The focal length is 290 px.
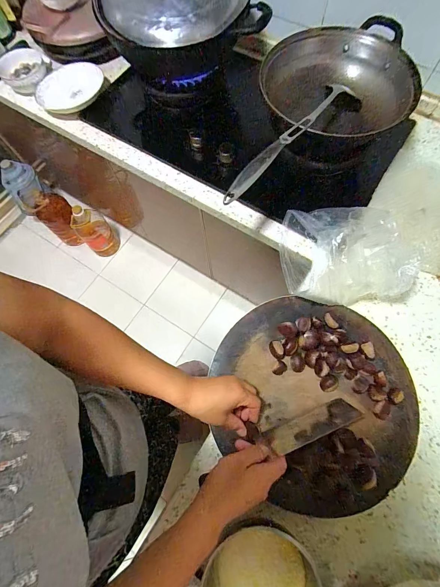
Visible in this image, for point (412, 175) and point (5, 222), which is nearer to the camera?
point (412, 175)

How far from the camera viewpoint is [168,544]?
340 millimetres

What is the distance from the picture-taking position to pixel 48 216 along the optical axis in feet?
4.537

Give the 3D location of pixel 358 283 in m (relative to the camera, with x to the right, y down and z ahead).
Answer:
(0.252, -0.018, 0.531)

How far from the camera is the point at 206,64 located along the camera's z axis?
69.7cm

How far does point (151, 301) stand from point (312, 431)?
1.119 m

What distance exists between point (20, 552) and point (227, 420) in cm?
30.6

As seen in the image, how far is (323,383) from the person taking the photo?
529 mm

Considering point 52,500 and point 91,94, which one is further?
point 91,94

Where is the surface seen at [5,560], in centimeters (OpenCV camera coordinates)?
(-13.3, 16.5, 18.2)

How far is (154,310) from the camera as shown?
1.464 metres

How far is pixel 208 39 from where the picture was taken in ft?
2.040

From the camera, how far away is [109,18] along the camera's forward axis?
66.9 cm

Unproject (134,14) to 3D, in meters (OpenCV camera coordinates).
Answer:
(-0.173, -0.568, 0.597)

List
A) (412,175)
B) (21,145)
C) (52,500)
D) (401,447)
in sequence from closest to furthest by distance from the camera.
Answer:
1. (52,500)
2. (401,447)
3. (412,175)
4. (21,145)

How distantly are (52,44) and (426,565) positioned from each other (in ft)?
4.801

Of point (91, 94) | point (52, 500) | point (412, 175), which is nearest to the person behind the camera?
point (52, 500)

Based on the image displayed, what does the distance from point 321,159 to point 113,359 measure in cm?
60.8

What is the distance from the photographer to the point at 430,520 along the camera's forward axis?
0.486 metres

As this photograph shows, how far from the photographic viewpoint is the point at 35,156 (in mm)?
1541

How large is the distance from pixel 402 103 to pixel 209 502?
876 millimetres

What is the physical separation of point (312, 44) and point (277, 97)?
121 millimetres

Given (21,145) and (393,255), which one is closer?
(393,255)
